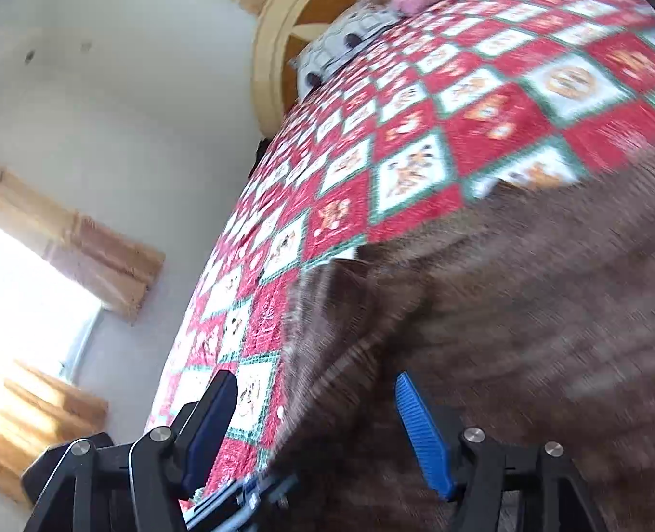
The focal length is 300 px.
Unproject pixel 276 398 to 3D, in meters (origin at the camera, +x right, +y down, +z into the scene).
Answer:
(-0.045, 0.115, 0.239)

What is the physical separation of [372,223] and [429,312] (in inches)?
5.17

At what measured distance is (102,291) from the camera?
3.581 ft

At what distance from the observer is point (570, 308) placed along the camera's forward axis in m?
0.094

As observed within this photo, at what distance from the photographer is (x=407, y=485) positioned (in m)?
0.106

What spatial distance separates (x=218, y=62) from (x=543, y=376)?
1903 mm

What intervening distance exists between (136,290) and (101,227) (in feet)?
1.337

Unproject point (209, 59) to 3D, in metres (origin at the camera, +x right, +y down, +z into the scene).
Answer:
(-0.661, -1.239, 1.328)

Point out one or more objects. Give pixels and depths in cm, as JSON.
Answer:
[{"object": "sweater", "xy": [528, 327], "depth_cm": 10.8}]

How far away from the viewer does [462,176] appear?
0.675 feet

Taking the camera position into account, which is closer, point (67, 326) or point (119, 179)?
point (67, 326)

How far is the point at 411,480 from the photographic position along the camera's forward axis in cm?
10.6

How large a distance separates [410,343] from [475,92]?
0.273 m

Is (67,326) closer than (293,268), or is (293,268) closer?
(293,268)

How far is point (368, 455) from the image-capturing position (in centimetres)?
12.8

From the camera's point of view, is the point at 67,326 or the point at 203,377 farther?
the point at 67,326

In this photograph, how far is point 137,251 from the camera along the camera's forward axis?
1.304 m

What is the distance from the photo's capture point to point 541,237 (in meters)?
0.125
